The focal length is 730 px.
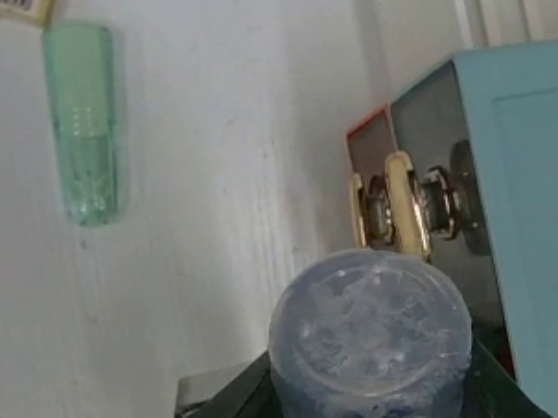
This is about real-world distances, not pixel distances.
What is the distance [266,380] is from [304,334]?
0.010m

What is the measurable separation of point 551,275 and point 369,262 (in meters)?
0.097

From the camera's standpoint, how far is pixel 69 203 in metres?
0.326

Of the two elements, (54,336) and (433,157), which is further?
(54,336)

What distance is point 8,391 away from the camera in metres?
0.322

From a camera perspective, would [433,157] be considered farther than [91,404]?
No

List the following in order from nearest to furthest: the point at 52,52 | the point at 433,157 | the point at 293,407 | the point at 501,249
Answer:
the point at 293,407 < the point at 501,249 < the point at 433,157 < the point at 52,52

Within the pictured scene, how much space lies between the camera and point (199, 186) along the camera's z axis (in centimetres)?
33.8

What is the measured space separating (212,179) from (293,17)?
0.278 feet

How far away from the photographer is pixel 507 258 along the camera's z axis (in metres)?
0.202

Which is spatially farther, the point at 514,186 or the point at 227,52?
the point at 227,52

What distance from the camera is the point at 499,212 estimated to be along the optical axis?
0.203 metres

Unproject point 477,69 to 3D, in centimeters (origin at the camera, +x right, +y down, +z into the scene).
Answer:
(5.6, -4.0, 20.3)

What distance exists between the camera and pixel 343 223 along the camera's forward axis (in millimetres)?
346

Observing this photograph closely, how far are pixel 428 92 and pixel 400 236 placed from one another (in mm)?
47

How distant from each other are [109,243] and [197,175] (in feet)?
0.158

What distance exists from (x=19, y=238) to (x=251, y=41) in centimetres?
13.2

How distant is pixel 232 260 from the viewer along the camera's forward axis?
0.338 m

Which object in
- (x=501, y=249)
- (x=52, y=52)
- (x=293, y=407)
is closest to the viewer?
(x=293, y=407)

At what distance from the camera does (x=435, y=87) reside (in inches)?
8.68

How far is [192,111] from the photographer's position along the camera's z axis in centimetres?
34.0

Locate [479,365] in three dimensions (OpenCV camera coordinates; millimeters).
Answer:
(35, 28, 124)

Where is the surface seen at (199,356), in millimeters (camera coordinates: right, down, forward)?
(-35, 66, 333)
